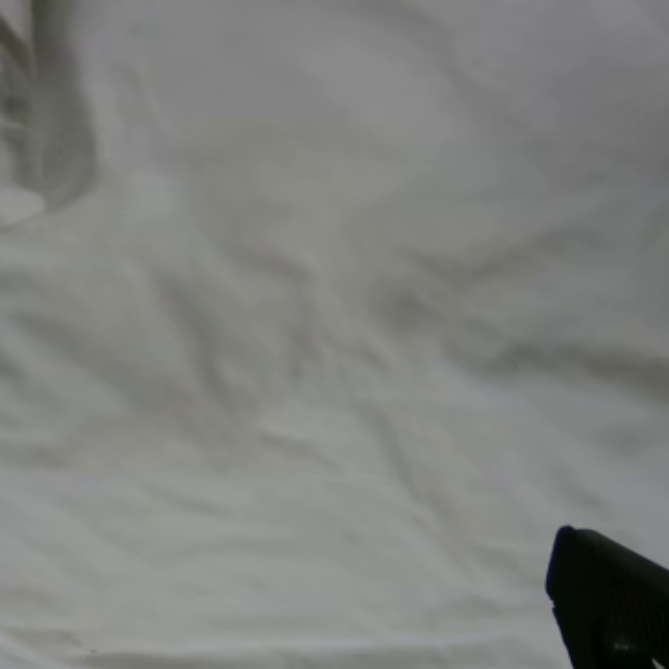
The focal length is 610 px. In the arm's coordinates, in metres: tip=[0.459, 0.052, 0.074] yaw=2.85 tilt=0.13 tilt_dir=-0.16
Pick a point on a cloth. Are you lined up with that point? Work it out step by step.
Cloth: pixel (367, 288)
Going straight down, the gripper lands at: (313, 330)
Error right in the picture ~ 0.015 m
Error up in the picture ~ 0.014 m
Picture right, in the arm's axes = (cos(yaw), sin(yaw)) = (cos(2.85), sin(2.85)) = (-0.958, 0.287)
Picture up, in the arm's axes = (-sin(yaw), cos(yaw)) = (-0.287, -0.958)
Move = error right * picture right + error up * picture up = 0.015 * (-0.958, 0.287) + 0.014 * (-0.287, -0.958) = (-0.018, -0.009) m
Target = tip + move = (0.459, 0.052) + (-0.018, -0.009) = (0.441, 0.043) m
Distance to move = sqrt((-0.018)**2 + (-0.009)**2) = 0.02012 m
Lined up (within 0.02 m)? 0.02012 >= 0.02, so no
